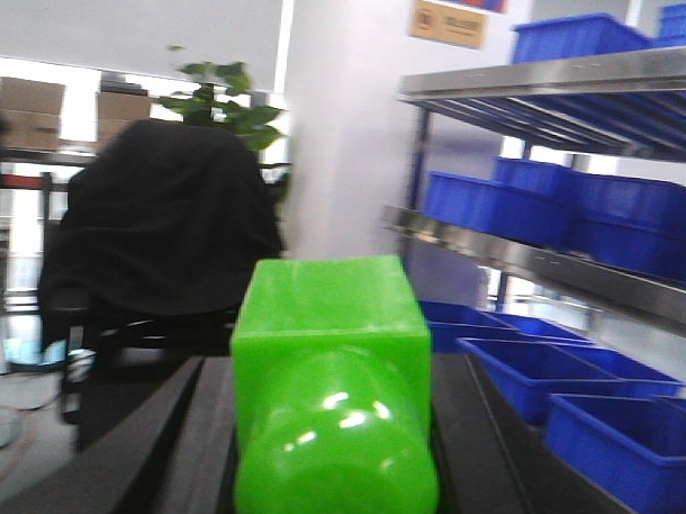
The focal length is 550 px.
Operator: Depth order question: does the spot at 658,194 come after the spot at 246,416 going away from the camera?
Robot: yes
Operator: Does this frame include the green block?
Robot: yes
